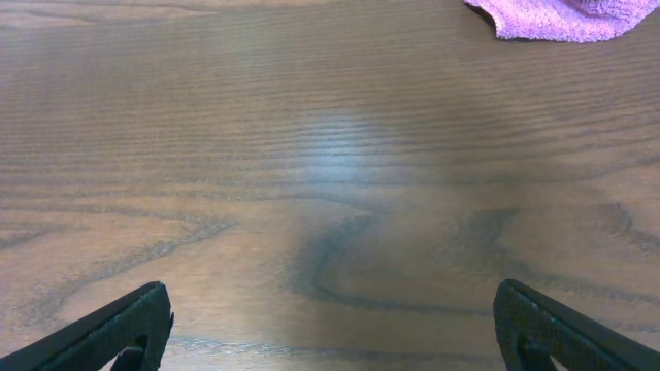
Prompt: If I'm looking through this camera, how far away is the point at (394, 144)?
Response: 20.9cm

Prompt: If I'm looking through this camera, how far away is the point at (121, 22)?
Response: 27.3cm

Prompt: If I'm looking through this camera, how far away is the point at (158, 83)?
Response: 24.2cm

